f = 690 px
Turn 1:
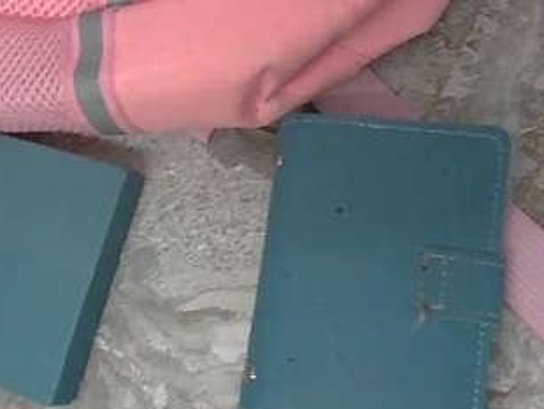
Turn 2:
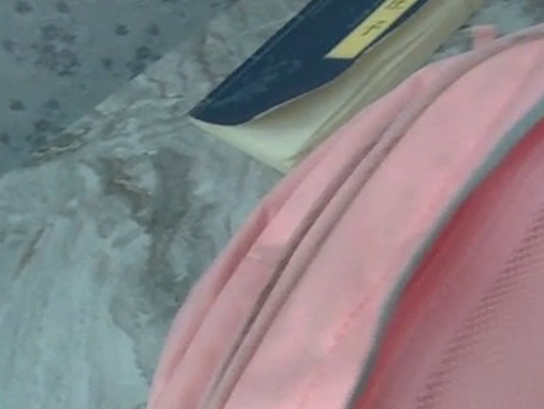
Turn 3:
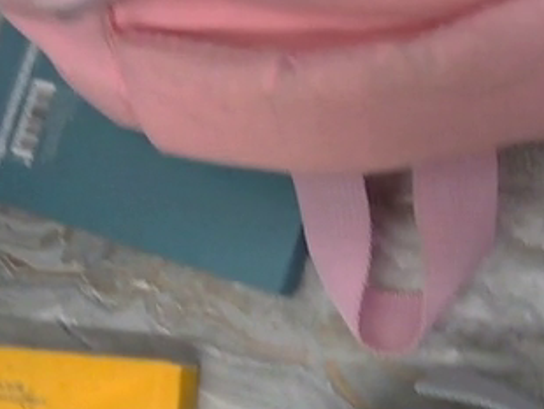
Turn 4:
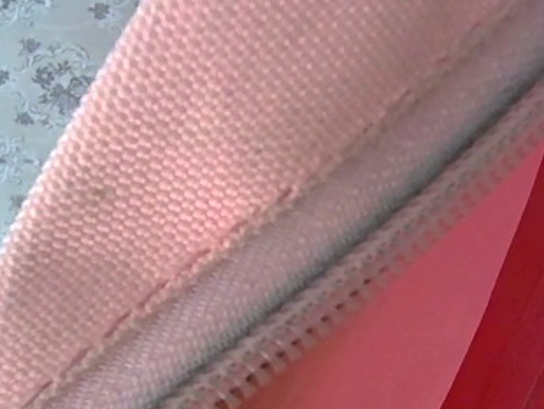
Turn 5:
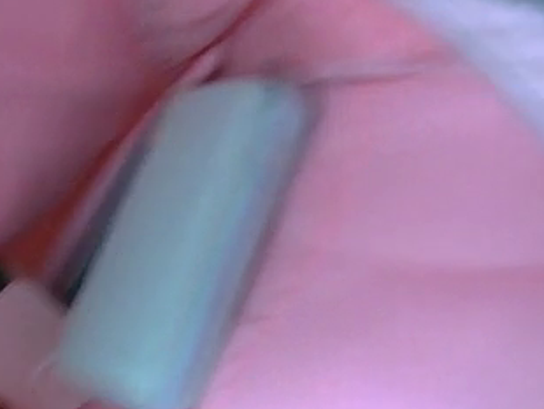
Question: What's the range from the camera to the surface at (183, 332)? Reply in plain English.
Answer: Looks like 301 millimetres.

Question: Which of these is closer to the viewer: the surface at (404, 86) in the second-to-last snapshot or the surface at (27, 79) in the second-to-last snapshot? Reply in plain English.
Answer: the surface at (404, 86) in the second-to-last snapshot

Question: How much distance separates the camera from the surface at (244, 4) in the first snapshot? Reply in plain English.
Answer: Its depth is about 223 millimetres.

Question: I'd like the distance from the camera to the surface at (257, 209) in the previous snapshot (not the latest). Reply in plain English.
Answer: Estimated at 63 millimetres.

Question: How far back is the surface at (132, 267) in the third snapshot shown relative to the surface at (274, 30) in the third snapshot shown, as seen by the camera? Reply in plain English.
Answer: Just about 79 millimetres.

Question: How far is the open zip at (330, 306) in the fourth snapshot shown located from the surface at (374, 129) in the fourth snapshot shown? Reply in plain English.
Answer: About 17 millimetres apart.

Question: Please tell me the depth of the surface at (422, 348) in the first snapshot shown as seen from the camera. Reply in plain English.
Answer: That's 210 millimetres.

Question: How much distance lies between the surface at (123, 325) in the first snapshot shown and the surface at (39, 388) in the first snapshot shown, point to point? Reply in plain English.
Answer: They're about 37 millimetres apart.

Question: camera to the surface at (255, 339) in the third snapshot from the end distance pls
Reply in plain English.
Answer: 241 millimetres from the camera.

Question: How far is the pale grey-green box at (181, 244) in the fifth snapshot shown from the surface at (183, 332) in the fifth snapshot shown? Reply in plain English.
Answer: The distance is about 39 millimetres.

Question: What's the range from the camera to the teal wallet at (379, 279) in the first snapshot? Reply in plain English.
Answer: About 217 millimetres.

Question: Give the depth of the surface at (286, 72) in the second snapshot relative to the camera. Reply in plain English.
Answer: The surface at (286, 72) in the second snapshot sits about 473 millimetres away.

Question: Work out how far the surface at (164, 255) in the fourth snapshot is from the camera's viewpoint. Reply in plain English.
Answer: 62 millimetres or so.

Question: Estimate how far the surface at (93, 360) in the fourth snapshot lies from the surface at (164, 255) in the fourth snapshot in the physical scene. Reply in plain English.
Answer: My estimate is 11 millimetres.

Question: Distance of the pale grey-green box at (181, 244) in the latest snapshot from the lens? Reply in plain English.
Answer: Looks like 308 millimetres.

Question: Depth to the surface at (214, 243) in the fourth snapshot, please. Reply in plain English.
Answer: It's 62 millimetres away.

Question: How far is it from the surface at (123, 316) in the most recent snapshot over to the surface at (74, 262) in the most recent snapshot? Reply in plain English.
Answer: About 66 millimetres apart.

